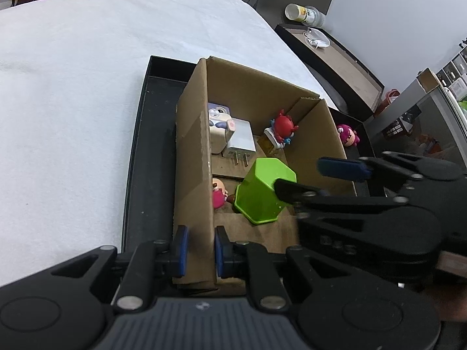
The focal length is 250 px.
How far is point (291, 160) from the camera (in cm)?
29.4
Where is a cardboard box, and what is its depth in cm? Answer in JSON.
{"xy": [254, 95], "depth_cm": 25.7}
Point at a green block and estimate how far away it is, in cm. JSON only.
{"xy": [257, 202], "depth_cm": 22.8}
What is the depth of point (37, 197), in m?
0.200
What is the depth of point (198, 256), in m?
0.140
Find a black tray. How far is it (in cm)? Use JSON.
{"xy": [150, 191], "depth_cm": 24.0}
